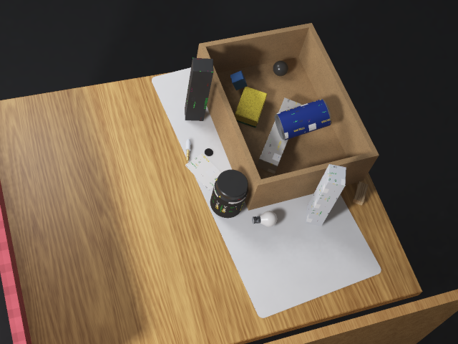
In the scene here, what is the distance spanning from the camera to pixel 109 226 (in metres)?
1.593

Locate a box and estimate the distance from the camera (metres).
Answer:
[198, 89], 1.650 metres

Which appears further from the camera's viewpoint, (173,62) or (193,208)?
(173,62)

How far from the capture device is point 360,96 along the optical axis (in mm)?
2920

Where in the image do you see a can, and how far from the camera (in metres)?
(303, 119), 1.670 metres

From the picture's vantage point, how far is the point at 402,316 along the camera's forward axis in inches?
54.90

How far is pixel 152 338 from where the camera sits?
148.3 cm

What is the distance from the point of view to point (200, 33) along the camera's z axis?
2963mm

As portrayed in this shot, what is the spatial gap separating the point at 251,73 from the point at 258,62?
0.035 m

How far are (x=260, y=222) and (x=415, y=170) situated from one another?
1324mm

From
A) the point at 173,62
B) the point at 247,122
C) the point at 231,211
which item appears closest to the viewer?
the point at 231,211

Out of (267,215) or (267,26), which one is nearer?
(267,215)

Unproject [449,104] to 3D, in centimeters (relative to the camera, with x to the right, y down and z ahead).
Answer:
(90.6, -27.5, 296.6)

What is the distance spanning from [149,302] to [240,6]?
1844mm

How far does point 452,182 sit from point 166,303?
5.297 ft

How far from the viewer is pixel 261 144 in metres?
1.753

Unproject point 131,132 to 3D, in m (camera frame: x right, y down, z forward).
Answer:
(-0.233, -0.093, 1.721)

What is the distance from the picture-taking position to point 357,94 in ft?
9.586

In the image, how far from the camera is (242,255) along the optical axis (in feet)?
5.259
